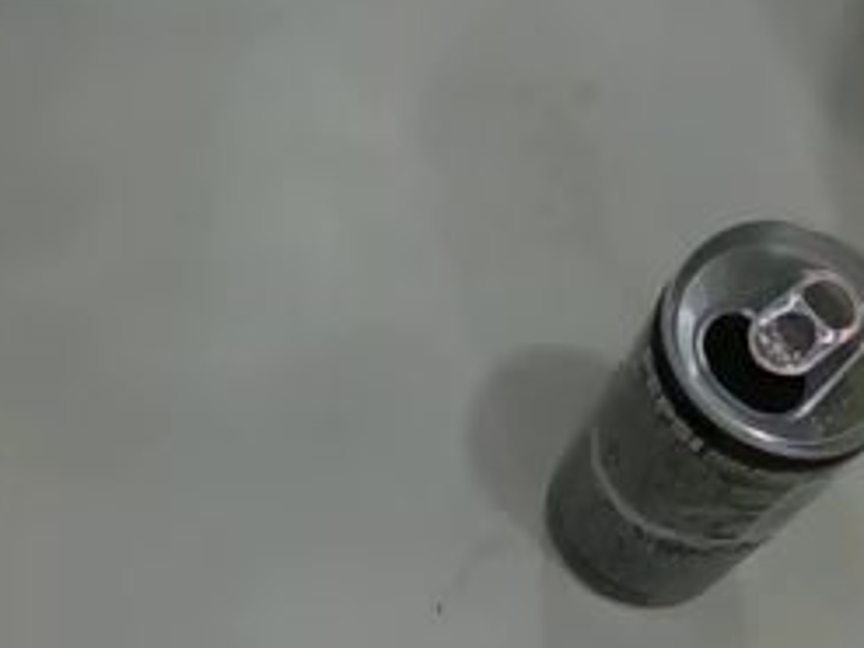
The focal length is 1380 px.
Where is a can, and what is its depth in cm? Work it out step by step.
Location: (757, 376)
Edge pixels: (641, 336), (807, 502)
Size in pixels = √((807 − 641)² + (502 − 336)²) = 235 px
Physical size ≈ 5.0 cm
Distance from the camera = focal length × physical size ÷ size in pixels = 1380 × 5.0 ÷ 235 = 29.4 cm
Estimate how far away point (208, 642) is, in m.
0.341
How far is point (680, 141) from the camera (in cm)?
41.4
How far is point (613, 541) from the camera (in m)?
0.326
